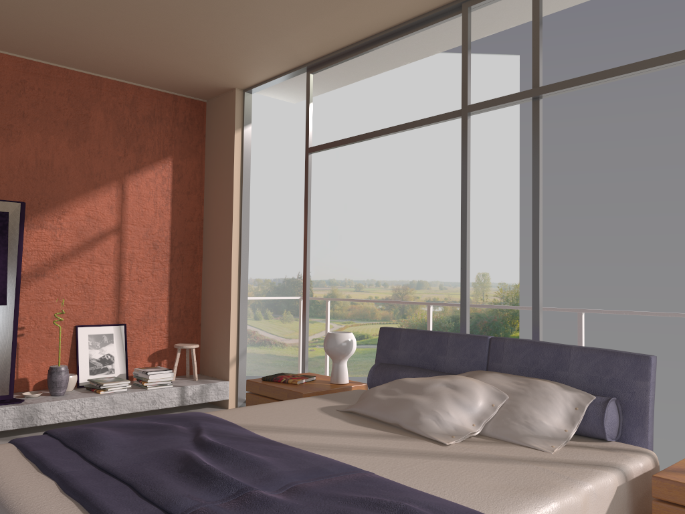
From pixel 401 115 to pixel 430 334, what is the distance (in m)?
20.6

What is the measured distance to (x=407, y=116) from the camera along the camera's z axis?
2319 cm

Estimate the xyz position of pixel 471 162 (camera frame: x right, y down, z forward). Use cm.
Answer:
(504, -368, 2324)

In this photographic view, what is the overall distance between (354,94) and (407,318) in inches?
352

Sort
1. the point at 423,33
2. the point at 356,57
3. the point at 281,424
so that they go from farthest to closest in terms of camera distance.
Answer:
the point at 356,57
the point at 423,33
the point at 281,424

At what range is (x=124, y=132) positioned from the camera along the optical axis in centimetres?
572

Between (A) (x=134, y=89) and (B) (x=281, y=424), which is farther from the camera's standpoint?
(A) (x=134, y=89)

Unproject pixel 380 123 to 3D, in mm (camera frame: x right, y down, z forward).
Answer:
(1474, -5206, 23142)

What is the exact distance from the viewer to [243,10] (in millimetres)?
4203

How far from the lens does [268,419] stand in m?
2.89

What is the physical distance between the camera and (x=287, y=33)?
4.58 metres

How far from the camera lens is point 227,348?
581cm

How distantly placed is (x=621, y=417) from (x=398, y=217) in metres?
20.5

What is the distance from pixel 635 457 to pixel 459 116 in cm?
244

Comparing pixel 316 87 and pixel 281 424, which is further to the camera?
pixel 316 87

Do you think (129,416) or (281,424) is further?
(129,416)

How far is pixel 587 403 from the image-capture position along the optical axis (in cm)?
261

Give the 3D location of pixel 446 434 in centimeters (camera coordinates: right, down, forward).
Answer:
(45, 77, 257)

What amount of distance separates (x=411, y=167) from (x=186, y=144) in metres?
17.7

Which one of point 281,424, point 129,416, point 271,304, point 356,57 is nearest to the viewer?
point 281,424

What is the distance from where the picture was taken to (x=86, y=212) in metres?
5.46

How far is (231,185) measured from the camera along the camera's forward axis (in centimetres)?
587

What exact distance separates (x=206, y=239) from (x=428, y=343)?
337 cm
